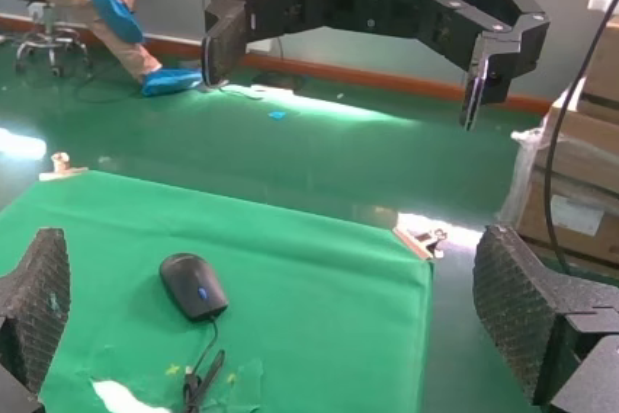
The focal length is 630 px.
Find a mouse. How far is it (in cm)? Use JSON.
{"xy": [188, 274], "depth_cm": 73.5}
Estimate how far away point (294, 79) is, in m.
2.944
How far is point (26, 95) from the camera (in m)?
2.667
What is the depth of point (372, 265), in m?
0.807
